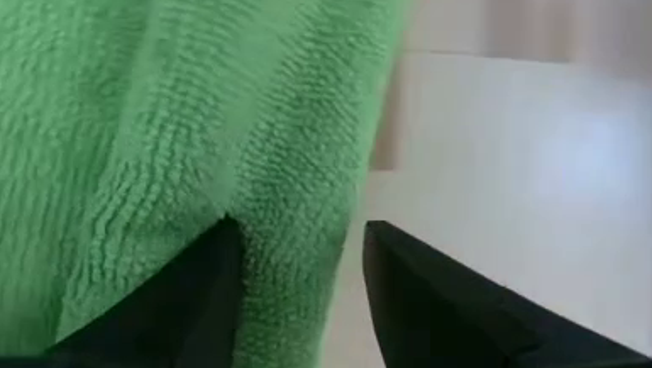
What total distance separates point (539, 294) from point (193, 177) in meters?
0.08

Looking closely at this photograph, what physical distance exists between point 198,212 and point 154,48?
0.03 meters

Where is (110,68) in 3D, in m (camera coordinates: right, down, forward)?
(-0.038, -0.020, 0.092)

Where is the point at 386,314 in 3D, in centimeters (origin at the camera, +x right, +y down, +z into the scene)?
(1.0, 2.2, 9.5)

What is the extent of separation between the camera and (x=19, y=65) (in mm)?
85

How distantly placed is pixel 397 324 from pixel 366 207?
3.0cm

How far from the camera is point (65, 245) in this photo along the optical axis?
0.09 meters

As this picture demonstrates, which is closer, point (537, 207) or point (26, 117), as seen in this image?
point (26, 117)

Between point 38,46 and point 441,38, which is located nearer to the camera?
point 38,46

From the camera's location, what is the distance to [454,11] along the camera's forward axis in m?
0.11

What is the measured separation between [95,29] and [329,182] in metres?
0.05

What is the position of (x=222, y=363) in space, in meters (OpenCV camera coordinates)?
(-0.017, 0.028, 0.087)

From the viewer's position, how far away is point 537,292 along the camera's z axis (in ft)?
0.42

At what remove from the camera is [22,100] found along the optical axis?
86mm

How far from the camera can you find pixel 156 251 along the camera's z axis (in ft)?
0.32

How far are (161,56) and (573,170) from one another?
0.298ft

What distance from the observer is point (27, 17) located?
0.277 ft

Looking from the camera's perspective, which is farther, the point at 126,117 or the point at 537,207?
the point at 537,207

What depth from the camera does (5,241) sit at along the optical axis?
8.9 centimetres

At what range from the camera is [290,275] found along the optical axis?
0.11 m

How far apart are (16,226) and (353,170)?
64mm
